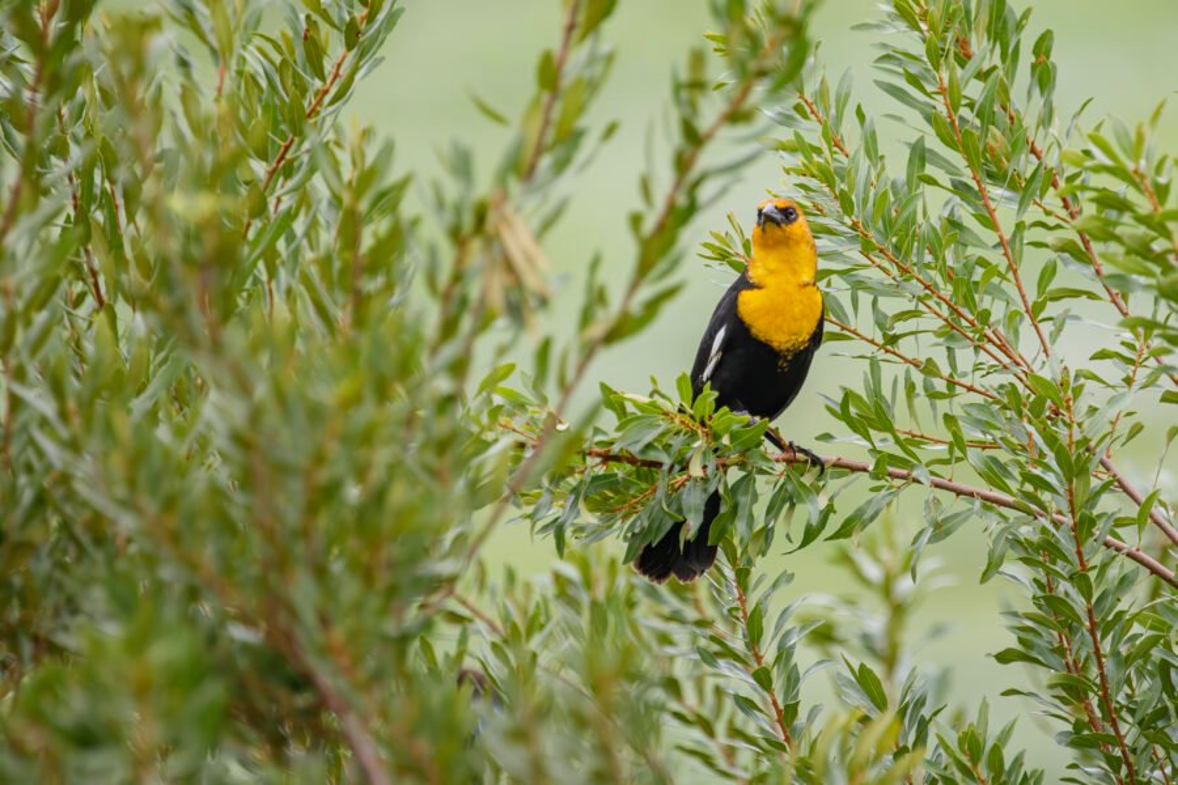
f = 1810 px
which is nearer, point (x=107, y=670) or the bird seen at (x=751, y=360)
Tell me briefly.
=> Closer: point (x=107, y=670)
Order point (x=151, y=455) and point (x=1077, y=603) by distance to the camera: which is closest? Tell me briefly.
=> That would be point (x=151, y=455).
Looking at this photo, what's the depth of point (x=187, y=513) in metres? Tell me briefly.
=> It's roughly 0.483 meters from the lens.
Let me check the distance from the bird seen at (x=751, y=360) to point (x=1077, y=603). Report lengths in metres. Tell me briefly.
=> roughly 0.379 meters
